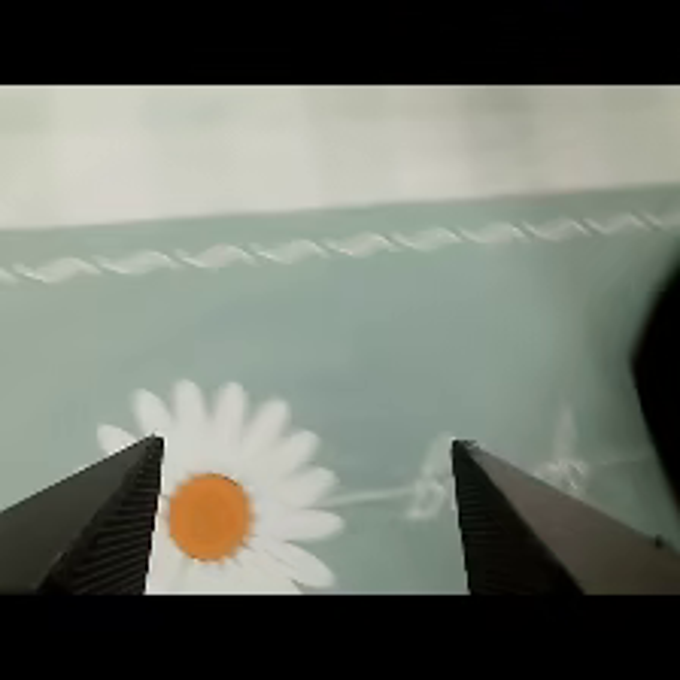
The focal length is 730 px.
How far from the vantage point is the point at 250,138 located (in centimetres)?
34.1

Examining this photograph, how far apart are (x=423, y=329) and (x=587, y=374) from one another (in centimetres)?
9.0

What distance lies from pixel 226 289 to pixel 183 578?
5.08 inches

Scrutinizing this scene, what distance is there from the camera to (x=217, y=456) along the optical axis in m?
0.33

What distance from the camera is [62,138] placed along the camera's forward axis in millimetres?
321

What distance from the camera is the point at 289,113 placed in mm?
346

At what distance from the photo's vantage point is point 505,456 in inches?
14.02

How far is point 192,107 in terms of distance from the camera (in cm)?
33.5

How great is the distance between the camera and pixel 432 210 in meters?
0.36

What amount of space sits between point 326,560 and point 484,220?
0.18 m

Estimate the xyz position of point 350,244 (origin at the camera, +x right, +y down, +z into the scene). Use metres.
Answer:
(0.016, -0.051, 0.348)

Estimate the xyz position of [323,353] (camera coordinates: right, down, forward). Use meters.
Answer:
(0.003, 0.001, 0.340)

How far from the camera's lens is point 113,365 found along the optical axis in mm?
319

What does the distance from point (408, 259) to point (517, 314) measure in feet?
0.20

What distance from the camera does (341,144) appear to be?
0.35 meters

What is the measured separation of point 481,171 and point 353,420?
0.463 feet

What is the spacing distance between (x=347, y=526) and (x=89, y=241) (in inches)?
6.83

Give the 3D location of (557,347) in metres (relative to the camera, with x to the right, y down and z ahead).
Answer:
(0.121, -0.002, 0.367)
